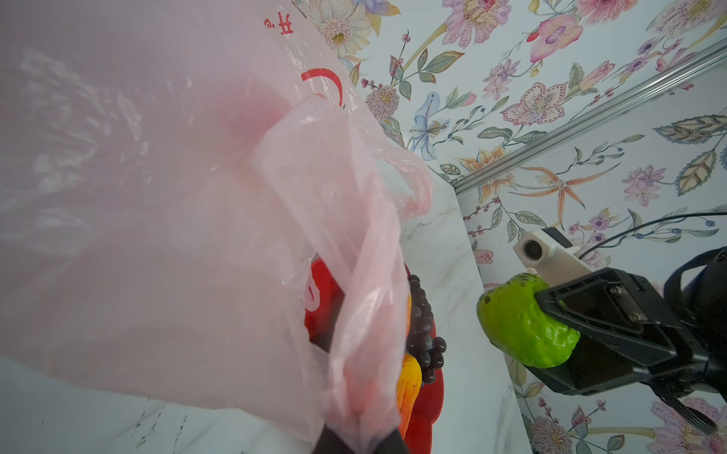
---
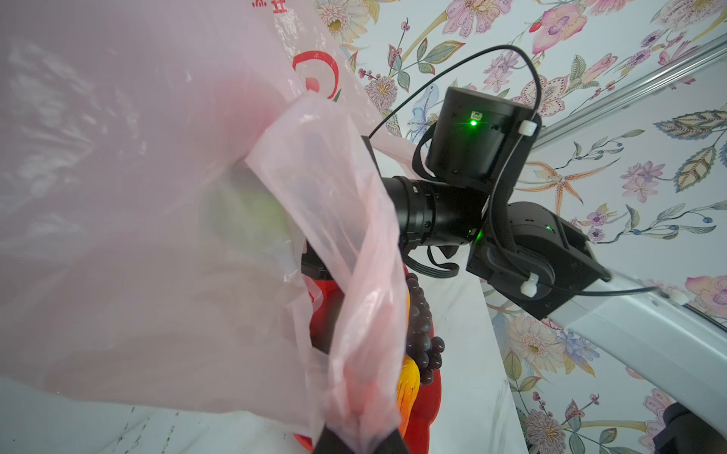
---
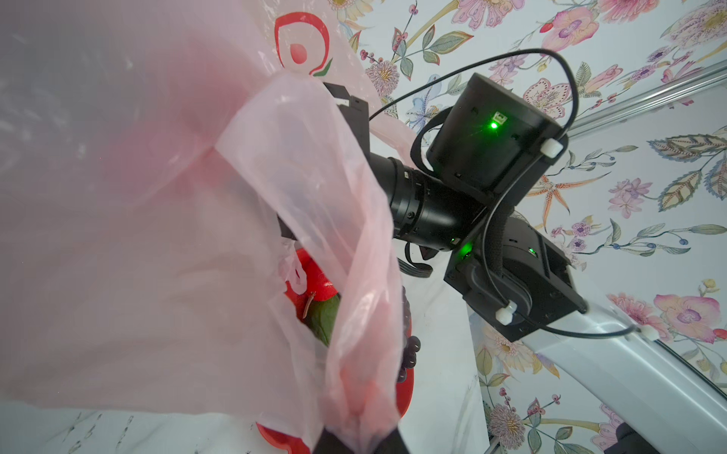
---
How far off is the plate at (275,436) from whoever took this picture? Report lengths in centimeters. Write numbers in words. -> Twenty-two centimetres.
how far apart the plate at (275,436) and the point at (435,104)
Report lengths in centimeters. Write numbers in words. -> Seventy centimetres.
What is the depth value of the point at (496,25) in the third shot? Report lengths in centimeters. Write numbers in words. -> Fifty centimetres.
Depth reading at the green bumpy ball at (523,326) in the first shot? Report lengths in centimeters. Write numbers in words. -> Twenty centimetres.
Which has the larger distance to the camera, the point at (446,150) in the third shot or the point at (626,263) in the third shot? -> The point at (626,263) in the third shot.
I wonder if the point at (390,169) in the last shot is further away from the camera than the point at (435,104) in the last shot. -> No.
